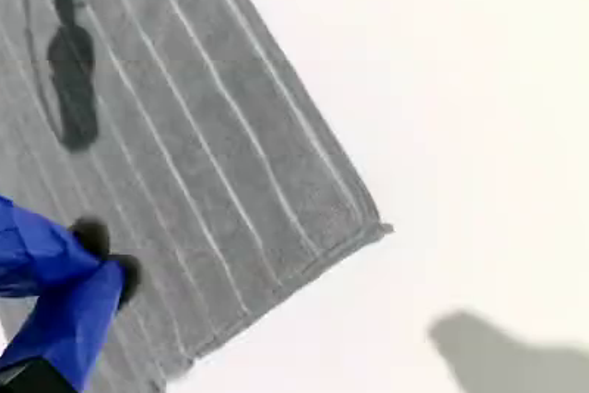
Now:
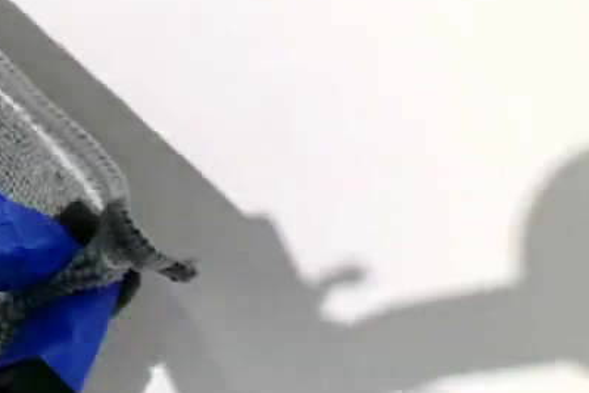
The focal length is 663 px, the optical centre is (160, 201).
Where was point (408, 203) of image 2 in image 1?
[560, 180]
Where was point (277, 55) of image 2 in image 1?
[484, 63]
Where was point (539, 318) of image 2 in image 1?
out of view
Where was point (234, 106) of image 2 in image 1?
[446, 96]
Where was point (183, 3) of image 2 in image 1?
[424, 22]
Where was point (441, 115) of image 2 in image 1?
out of view
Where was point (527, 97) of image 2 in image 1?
out of view
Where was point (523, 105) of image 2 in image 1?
out of view
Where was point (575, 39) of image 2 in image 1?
out of view
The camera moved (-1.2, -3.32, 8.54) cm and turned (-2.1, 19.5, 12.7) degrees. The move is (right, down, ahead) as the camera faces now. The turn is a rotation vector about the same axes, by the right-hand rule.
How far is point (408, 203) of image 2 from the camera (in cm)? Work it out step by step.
Match in image 1: (560, 180)
Lens distortion: small
Without the rotation = (560, 180) rotated by (2.1, -19.5, -12.7) degrees = (284, 106)
Parallax in x = 284 - 408 = -124 px
Pixels from centre = 284 - 160 = 124 px
Depth = (focal length · move right - pixels from centre · move ahead) / parallax = (663 · (-1.2) - 124 · 8.54) / (-124) = (-795.6 - 1058.96) / (-124) = -1854.56 / (-124) = 15.0 cm
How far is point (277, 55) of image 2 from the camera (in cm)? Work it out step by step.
Match in image 1: (484, 63)
Lens distortion: small
Without the rotation = (484, 63) rotated by (2.1, -19.5, -12.7) degrees = (203, 12)
Parallax in x = 203 - 277 = -74 px
Pixels from centre = 203 - 160 = 43 px
Depth = (focal length · move right - pixels from centre · move ahead) / parallax = (663 · (-1.2) - 43 · 8.54) / (-74) = (-795.6 - 367.22) / (-74) = -1162.82 / (-74) = 15.7 cm
